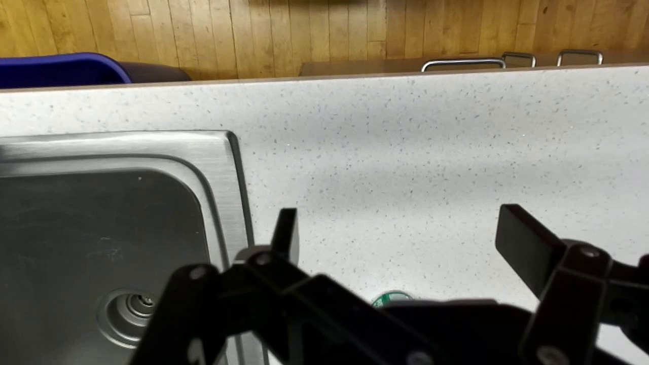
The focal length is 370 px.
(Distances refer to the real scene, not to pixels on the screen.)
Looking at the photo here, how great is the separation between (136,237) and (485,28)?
1.120 m

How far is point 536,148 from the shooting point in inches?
14.49

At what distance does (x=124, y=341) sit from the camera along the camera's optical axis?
604 millimetres

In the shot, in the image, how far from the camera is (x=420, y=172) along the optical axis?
37.2 cm

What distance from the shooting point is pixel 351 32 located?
1128mm

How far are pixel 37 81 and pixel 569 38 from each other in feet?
4.649

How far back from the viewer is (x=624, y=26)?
1.156 m

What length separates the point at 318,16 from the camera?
3.637ft

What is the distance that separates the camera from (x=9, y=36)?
3.607 feet

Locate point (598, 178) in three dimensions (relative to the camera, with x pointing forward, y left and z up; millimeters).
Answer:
(383, -280, 0)

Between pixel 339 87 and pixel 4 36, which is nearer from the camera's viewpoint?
pixel 339 87

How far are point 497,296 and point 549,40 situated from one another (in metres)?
1.057

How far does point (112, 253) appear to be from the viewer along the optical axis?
53.7 cm

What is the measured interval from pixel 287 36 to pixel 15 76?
0.679 m

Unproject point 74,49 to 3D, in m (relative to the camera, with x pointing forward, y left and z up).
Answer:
(1.119, 0.765, 0.390)

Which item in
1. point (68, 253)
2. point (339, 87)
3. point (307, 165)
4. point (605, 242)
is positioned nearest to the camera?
point (339, 87)

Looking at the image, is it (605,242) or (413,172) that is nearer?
(413,172)

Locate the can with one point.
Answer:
(391, 298)
